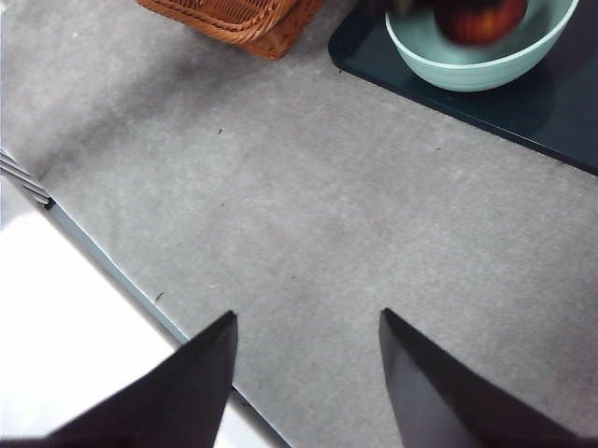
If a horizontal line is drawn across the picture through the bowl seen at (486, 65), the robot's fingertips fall below it.
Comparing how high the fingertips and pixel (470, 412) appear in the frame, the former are higher.
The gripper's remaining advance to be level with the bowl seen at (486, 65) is 0.178 m.
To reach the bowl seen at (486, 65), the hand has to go right.
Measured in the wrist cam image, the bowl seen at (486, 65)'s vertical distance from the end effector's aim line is 0.068 m up.
